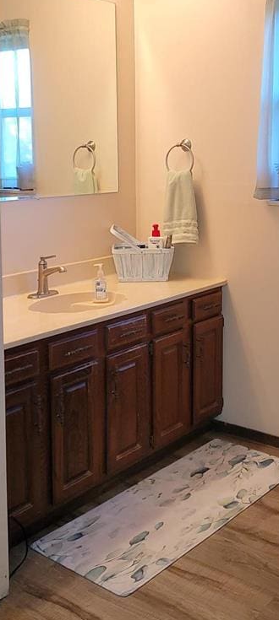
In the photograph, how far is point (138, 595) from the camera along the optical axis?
96.0 inches

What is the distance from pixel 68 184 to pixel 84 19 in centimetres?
80

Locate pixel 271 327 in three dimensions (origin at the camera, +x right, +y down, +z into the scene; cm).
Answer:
(63, 8, 343)

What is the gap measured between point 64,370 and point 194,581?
0.85m

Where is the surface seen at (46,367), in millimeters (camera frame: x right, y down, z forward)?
(-337, 204, 2620)

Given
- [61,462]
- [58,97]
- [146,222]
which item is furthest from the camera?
[146,222]

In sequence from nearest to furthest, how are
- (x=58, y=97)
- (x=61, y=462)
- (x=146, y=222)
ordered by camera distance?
(x=61, y=462), (x=58, y=97), (x=146, y=222)

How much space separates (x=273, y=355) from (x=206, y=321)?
1.18ft

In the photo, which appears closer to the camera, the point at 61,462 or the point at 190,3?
the point at 61,462

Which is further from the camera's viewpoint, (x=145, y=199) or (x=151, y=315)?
(x=145, y=199)

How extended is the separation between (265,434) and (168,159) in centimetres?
147

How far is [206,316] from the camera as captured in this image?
347 centimetres

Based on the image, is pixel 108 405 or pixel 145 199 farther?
pixel 145 199

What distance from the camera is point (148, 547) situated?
2.70m

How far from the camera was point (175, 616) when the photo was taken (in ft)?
7.66

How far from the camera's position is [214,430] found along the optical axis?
376cm

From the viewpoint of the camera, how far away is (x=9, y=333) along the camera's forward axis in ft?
8.34

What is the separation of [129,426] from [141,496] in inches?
11.5

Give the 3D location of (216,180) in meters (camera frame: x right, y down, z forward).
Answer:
(0.38, -0.64, 3.50)

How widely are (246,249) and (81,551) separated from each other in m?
1.57

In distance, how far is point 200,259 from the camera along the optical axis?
365 centimetres

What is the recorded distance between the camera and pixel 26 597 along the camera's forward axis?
243cm

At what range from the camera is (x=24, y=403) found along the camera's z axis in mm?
2548
